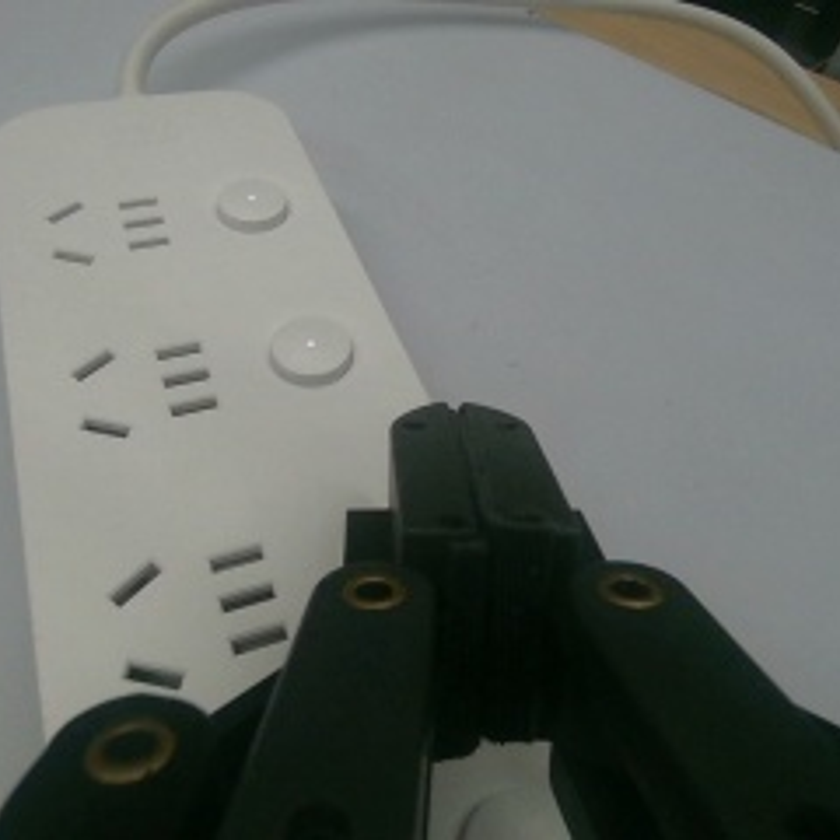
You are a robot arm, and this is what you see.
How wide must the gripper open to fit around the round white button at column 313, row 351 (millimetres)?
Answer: 14 millimetres
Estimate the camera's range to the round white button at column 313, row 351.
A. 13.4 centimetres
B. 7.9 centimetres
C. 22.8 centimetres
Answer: A
